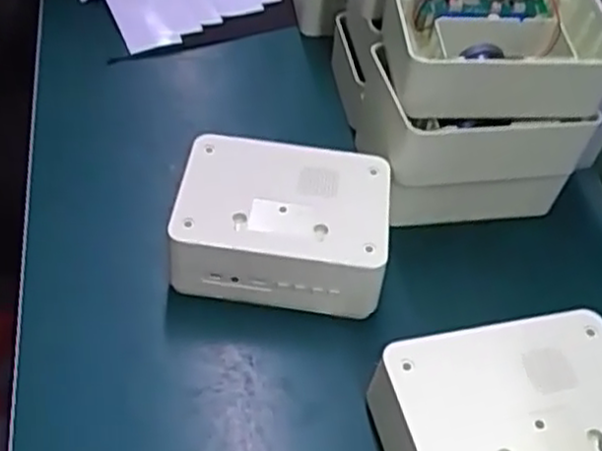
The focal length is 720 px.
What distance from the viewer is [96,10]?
2.309 feet

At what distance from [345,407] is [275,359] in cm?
5.5

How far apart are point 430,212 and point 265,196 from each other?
0.132 m

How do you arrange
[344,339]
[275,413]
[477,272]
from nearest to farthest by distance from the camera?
[275,413], [344,339], [477,272]

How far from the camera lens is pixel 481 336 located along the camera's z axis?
1.379 feet

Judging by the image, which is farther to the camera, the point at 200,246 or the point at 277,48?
the point at 277,48

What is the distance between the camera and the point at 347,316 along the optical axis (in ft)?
1.579

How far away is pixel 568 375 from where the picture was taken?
40.4cm

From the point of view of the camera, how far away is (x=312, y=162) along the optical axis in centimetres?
50.1

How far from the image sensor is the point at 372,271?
449mm

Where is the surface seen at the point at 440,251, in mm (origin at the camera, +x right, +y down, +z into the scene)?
(107, 20, 557)

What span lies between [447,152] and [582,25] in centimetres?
13.5

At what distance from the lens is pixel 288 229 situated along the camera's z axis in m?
0.458

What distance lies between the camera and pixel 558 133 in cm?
49.6

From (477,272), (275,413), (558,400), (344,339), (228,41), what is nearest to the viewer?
(558,400)

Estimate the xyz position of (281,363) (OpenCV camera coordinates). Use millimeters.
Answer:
(-13, 89, 466)

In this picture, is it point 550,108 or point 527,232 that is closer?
point 550,108

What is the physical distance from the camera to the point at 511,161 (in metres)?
0.504

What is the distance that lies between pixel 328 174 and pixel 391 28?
0.114 metres

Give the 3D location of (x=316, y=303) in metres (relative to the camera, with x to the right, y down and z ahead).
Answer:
(0.010, 0.052, 0.478)

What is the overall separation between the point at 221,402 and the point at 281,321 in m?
0.075

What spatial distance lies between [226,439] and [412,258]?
0.208 meters

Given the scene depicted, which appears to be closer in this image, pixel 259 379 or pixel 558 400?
pixel 558 400
